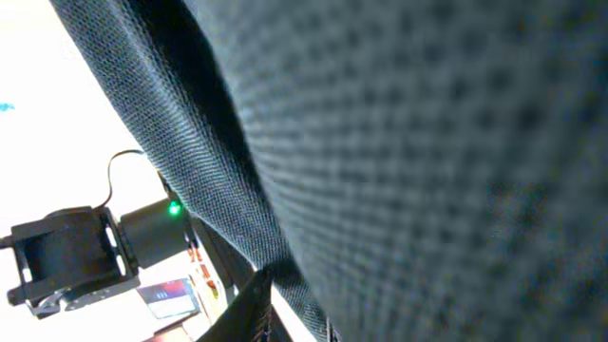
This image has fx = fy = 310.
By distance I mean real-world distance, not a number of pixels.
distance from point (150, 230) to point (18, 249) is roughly 10.1 centimetres
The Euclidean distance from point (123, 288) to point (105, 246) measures 4.4 centimetres.
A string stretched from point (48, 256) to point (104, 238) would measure 4.5 centimetres.
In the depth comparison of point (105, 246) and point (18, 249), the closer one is point (18, 249).
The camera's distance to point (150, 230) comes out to 31.5 centimetres.
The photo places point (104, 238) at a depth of 30.0 centimetres.
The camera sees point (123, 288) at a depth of 29.8 centimetres.
